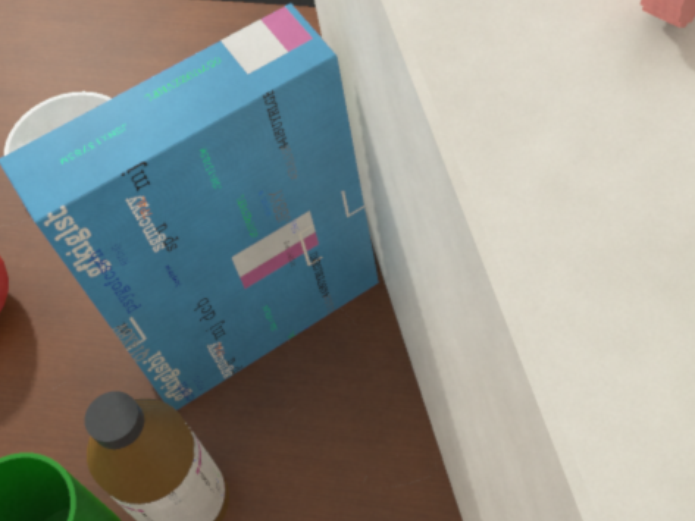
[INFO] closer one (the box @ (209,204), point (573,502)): point (573,502)
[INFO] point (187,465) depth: 0.617 meters
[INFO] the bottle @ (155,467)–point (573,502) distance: 0.375 meters
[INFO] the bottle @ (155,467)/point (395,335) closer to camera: the bottle @ (155,467)
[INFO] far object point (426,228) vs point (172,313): point (172,313)
